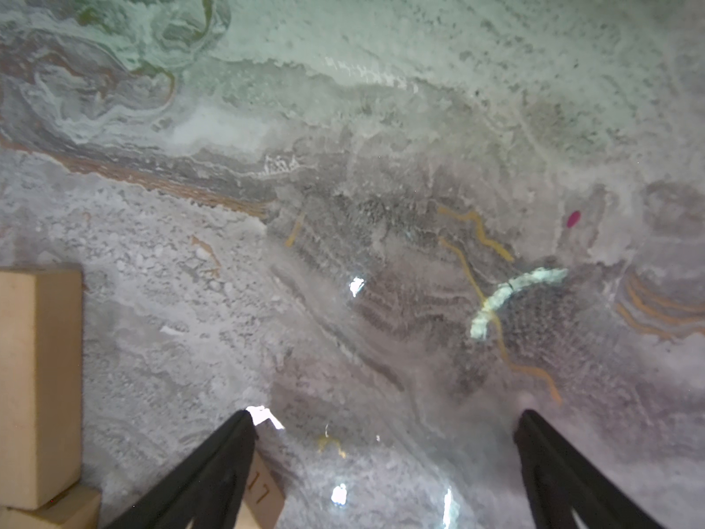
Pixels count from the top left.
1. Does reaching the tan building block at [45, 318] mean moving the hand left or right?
left
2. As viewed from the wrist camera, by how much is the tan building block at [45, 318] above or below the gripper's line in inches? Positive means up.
+1.1
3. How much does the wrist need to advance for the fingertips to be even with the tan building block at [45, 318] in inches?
0.6
